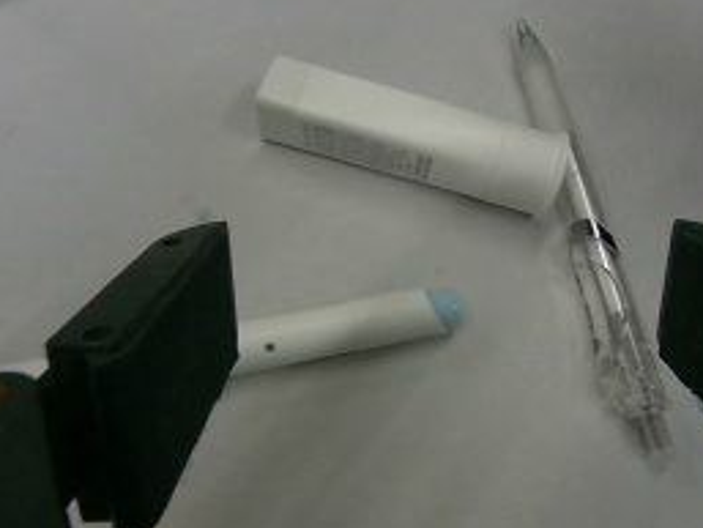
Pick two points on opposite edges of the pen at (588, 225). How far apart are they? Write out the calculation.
Physical size ~ 13.9 cm
Edges: (538, 38), (649, 447)
Apparent size = sqrt((649 - 538)**2 + (447 - 38)**2) = 424 px
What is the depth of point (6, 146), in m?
0.169
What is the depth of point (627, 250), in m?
0.184
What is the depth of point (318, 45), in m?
0.206
